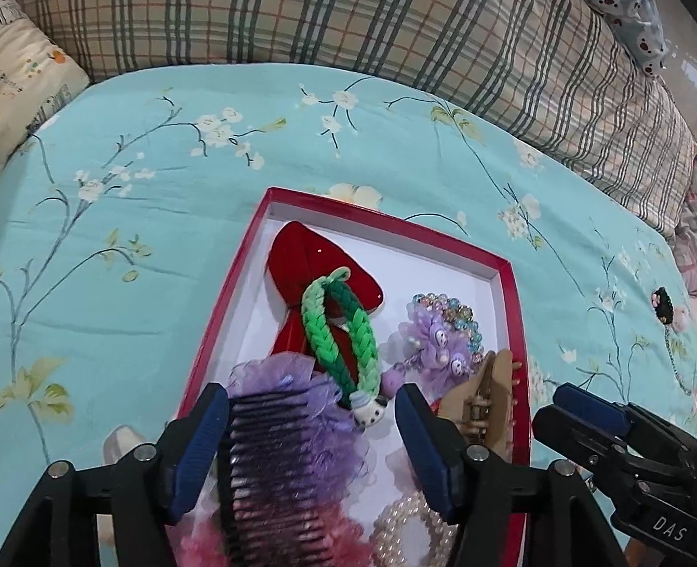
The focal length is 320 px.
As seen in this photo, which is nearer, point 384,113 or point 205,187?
point 205,187

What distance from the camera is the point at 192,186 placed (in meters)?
0.23

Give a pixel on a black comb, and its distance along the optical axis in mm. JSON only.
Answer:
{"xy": [275, 505], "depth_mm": 112}

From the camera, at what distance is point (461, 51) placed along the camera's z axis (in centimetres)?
30.1

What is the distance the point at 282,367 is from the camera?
140 millimetres

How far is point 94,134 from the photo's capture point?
0.707 feet

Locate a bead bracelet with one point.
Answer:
[465, 318]

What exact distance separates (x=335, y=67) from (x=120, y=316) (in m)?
0.35

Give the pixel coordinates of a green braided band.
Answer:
(336,339)

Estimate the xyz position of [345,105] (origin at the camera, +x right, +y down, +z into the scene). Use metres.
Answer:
(0.001, -0.185, 0.299)

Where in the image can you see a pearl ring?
(409, 541)

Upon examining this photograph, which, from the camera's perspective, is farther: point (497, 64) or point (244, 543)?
point (497, 64)

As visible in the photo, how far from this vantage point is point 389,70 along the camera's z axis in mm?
332

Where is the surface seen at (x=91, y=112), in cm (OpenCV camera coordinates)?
(-26.5, -19.4, 22.5)

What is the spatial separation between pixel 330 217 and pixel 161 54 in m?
0.31

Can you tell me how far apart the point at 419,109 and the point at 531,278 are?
219 millimetres

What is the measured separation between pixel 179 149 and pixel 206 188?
0.05m

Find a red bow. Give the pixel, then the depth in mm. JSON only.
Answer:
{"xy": [305, 266], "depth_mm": 203}

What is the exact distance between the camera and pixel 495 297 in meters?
0.26

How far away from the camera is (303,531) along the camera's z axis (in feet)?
0.36

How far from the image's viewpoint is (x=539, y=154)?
0.40 metres

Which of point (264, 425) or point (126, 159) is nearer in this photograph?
point (264, 425)

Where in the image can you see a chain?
(664, 303)
